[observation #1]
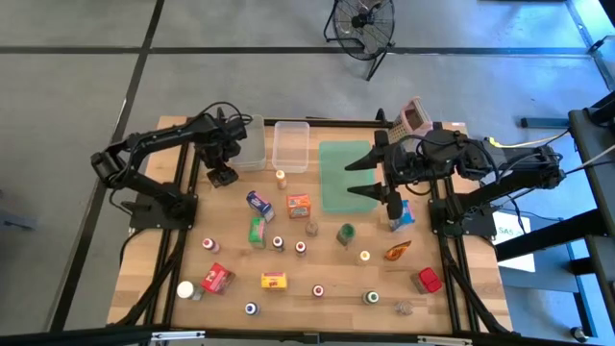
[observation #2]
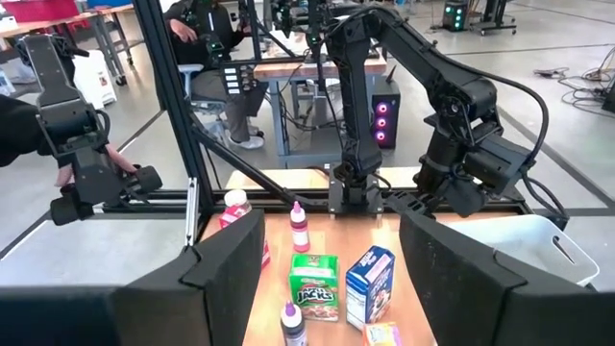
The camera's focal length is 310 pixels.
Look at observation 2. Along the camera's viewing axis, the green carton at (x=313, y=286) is 0.468 m out.
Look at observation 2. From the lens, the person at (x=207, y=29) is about 1.857 m away.
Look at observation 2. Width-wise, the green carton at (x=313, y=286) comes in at 0.072 m.
